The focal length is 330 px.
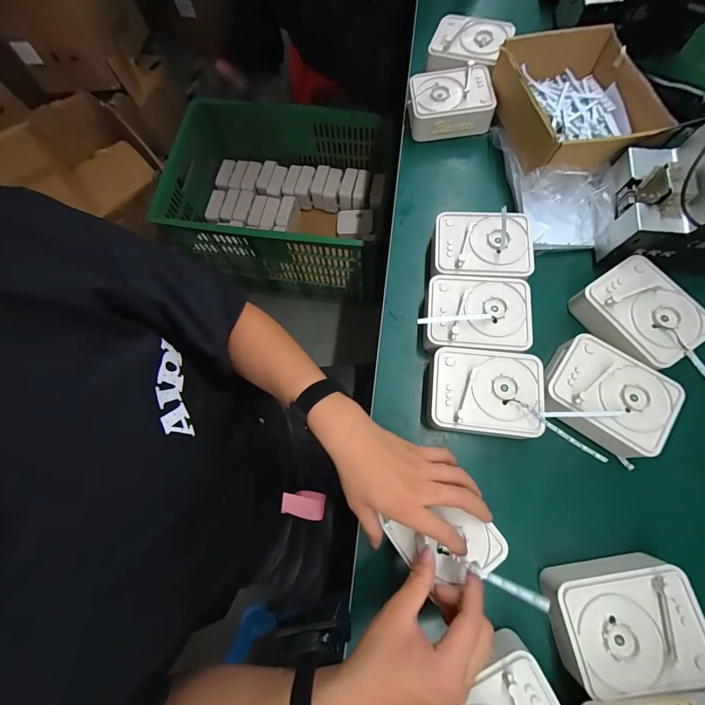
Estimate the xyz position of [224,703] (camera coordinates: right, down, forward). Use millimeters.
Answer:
(-120, 330, 307)

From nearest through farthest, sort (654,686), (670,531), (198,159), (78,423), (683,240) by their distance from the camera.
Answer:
(78,423)
(654,686)
(683,240)
(670,531)
(198,159)

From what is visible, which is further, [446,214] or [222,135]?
[222,135]

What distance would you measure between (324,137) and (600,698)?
1.343 meters

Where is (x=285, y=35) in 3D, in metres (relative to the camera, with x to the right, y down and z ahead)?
(-0.207, -0.987, 1.016)

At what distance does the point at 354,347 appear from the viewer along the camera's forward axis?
1277 mm

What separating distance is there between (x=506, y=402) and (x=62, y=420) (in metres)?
0.394

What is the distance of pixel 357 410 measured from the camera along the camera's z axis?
13.59 inches

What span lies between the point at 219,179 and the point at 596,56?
1.118m

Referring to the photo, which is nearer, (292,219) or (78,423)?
(78,423)

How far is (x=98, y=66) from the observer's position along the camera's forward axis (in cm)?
119.4

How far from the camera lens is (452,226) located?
0.448 meters

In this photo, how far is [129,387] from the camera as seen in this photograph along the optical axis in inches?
8.49

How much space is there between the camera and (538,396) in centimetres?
37.4

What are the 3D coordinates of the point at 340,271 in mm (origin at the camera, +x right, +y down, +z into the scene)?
(-39, -259, 1042)

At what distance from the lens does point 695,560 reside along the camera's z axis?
459 millimetres

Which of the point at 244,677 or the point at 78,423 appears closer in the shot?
the point at 78,423

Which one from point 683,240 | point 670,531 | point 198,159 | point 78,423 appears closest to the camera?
point 78,423

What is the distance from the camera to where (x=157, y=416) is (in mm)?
227

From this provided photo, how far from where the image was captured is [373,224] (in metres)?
1.129

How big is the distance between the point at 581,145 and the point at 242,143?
110.7 cm

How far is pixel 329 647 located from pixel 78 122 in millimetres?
1877

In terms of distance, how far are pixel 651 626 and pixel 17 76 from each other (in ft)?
7.083
